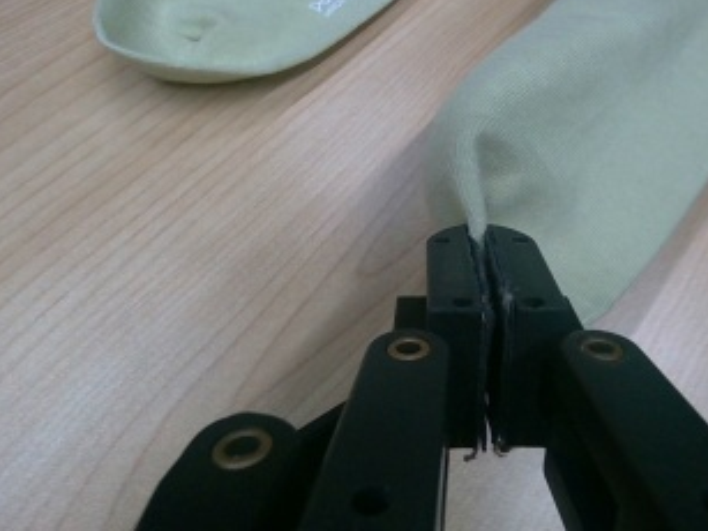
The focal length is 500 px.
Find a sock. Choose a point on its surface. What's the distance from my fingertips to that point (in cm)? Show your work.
Where the fingertips would meet: pixel (471, 287), depth ≈ 11.4 cm
Sock: pixel (206, 28), depth ≈ 18.1 cm
Ahead = object depth − fingertip depth = 18.1 − 11.4 = 6.7 cm
Right of the fingertips ≈ -9.1 cm
Down from the fingertips ≈ -8.9 cm
Straight-line distance = √(ahead² + right² + down²) = √(6.7² + (-9.1)² + (-8.9)²) = 14.4 cm
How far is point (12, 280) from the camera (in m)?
0.137
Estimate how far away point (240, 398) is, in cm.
13.2
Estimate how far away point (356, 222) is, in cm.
15.6
